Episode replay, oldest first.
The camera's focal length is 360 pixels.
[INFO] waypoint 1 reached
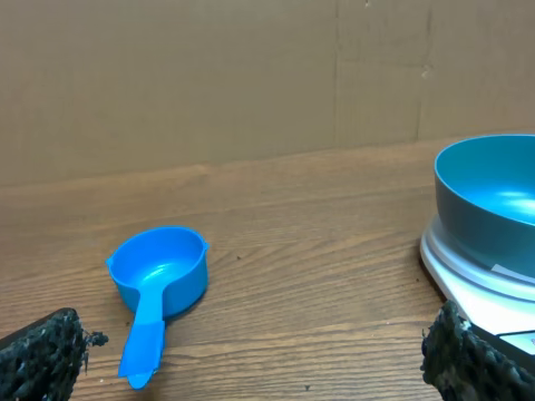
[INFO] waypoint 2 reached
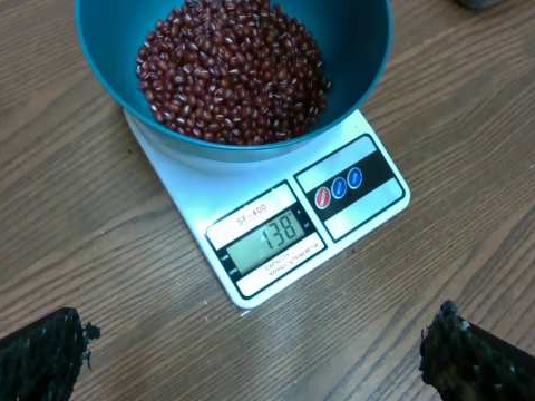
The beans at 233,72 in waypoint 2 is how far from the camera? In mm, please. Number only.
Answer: 227
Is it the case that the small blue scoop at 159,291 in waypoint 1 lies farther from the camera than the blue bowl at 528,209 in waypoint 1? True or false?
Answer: false
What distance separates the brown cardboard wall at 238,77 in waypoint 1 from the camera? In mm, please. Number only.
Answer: 551
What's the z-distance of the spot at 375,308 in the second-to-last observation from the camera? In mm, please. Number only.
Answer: 314
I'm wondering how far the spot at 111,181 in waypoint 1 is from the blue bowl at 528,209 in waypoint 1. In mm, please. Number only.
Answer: 551
